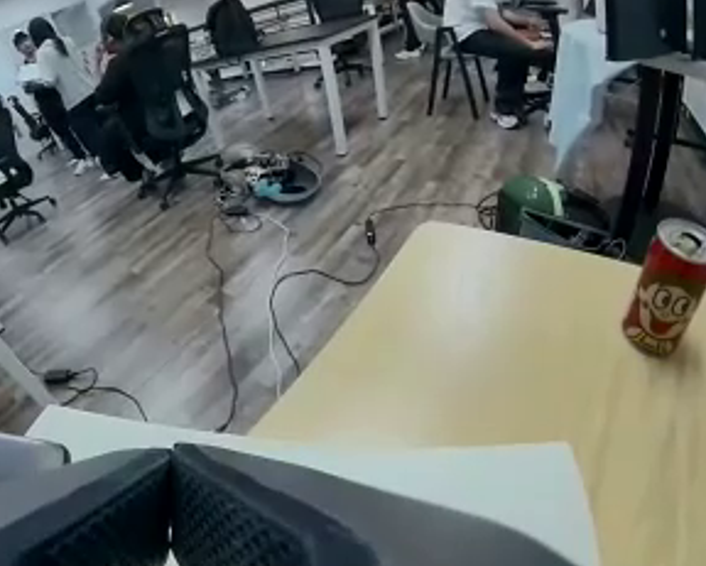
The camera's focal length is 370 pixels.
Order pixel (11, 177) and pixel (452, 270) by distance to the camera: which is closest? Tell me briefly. Pixel (452, 270).
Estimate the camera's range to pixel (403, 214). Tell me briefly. 1.78 m or so.
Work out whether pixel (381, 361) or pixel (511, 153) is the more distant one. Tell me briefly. It would be pixel (511, 153).
